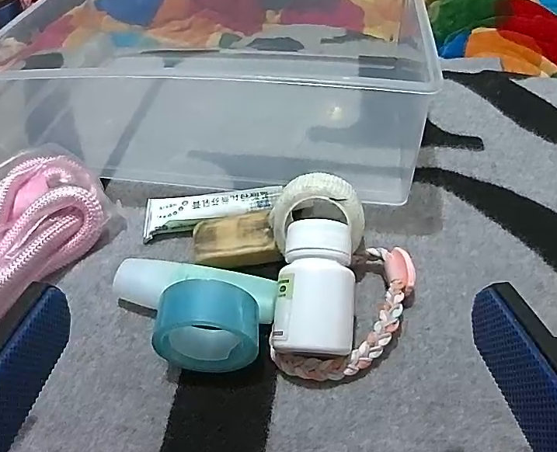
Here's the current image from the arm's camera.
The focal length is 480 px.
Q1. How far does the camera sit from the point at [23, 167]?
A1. 23.3 cm

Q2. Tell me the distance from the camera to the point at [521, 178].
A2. 24.1 cm

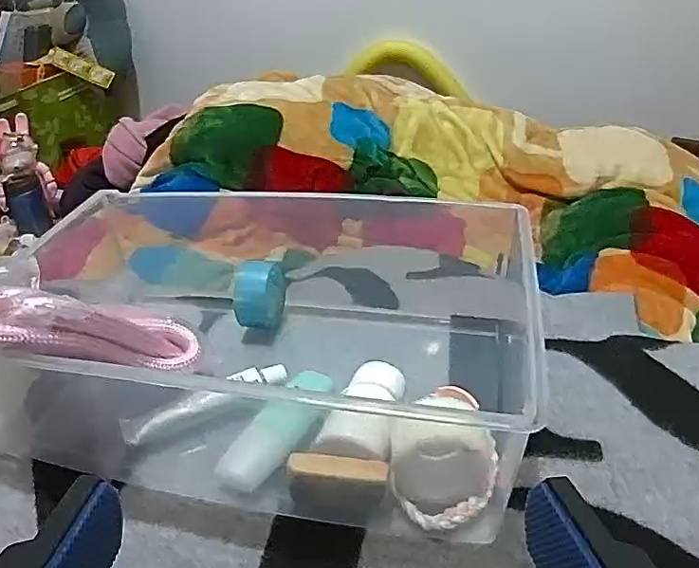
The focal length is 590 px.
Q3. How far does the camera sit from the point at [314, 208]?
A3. 31.5 cm

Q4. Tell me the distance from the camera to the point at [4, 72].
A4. 151.0 cm

